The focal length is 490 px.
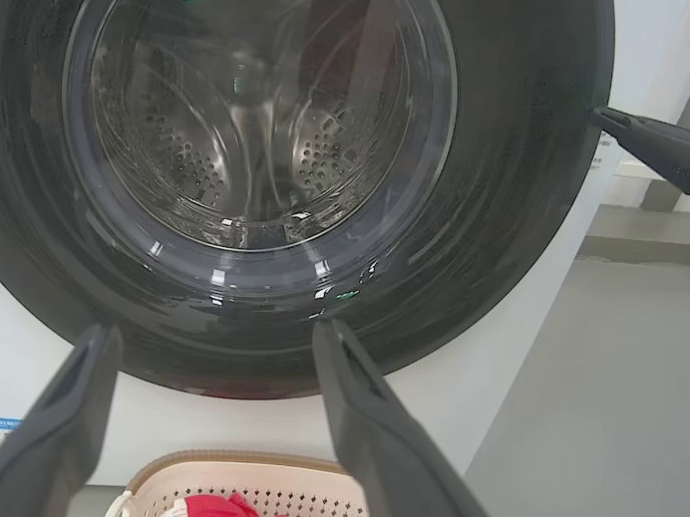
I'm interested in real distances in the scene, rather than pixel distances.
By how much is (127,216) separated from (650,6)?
16.06 inches

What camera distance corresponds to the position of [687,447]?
89.7 cm

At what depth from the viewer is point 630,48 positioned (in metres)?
0.38

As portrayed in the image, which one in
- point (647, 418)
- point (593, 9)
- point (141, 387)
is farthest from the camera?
point (647, 418)

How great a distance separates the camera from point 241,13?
0.36 m

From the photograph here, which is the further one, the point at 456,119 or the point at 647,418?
the point at 647,418

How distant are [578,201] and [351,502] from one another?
0.36 meters

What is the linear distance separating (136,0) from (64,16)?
5.3cm

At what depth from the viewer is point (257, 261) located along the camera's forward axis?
44.9 centimetres

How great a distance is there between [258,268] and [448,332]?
18.0cm

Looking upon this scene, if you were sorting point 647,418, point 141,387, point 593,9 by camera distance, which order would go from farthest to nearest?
point 647,418, point 141,387, point 593,9

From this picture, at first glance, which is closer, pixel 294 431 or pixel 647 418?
pixel 294 431

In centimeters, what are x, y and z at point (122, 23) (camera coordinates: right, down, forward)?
(-16.3, -17.6, 33.8)

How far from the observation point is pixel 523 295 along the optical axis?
1.551ft

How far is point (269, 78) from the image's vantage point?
1.281ft

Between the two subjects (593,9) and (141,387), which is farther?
(141,387)

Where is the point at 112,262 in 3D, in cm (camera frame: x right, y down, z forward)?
(-20.3, 0.3, 39.6)

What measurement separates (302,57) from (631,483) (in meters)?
0.78

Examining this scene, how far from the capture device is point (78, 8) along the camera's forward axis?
1.038ft

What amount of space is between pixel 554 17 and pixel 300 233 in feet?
0.80

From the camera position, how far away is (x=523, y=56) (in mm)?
377

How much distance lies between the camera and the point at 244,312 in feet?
1.46

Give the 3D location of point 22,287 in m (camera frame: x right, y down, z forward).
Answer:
(-0.274, 0.024, 0.367)
